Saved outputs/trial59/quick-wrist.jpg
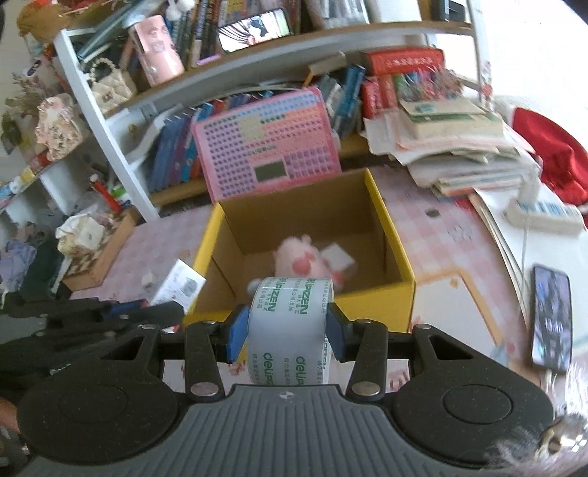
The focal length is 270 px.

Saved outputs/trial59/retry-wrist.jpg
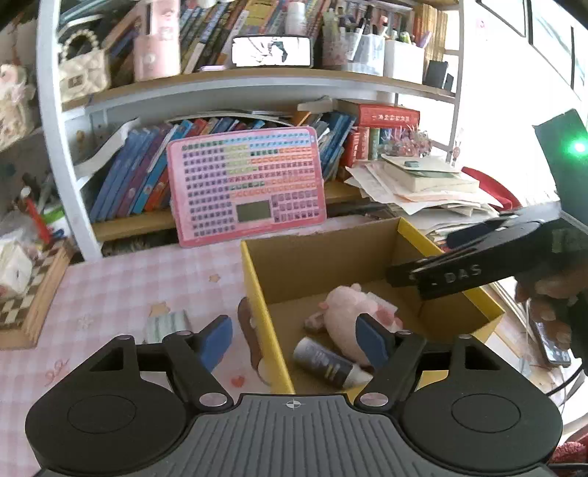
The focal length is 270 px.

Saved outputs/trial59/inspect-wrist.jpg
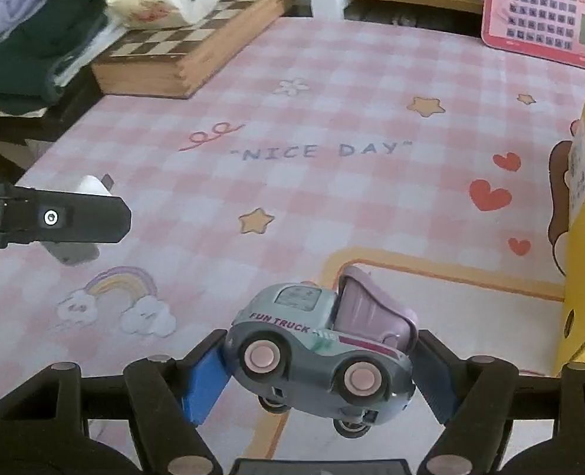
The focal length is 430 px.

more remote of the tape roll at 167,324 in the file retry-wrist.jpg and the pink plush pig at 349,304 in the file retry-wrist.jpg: pink plush pig
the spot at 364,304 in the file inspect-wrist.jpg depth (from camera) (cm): 12.9
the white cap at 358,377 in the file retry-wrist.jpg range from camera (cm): 27.3
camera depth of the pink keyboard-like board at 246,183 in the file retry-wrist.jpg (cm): 54.1
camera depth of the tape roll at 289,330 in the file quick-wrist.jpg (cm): 12.7
